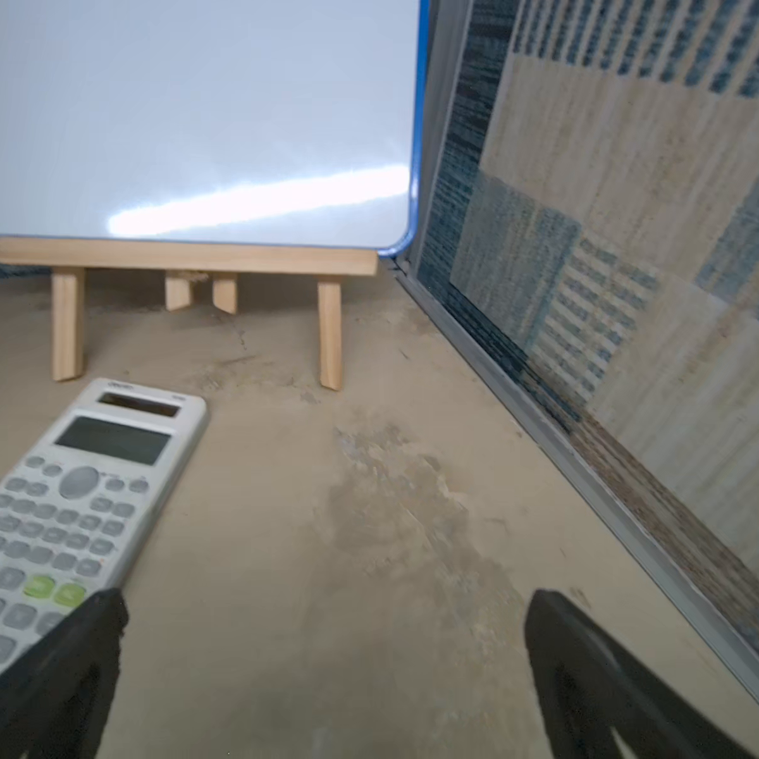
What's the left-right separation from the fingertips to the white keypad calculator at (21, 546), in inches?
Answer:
Left: 5.4 in
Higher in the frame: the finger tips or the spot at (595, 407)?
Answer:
The spot at (595, 407)
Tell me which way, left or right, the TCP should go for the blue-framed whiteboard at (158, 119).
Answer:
Left
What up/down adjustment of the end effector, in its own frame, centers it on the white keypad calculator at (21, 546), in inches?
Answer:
Down: 2.4 in
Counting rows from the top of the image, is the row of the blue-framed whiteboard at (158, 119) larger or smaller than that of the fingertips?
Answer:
Smaller
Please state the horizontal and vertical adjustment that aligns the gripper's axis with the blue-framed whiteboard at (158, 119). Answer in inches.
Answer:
Left: 3.9 in; up: 4.0 in
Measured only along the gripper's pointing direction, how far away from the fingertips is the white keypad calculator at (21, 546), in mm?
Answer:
76 mm
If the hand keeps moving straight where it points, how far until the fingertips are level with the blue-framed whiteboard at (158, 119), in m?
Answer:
0.219 m
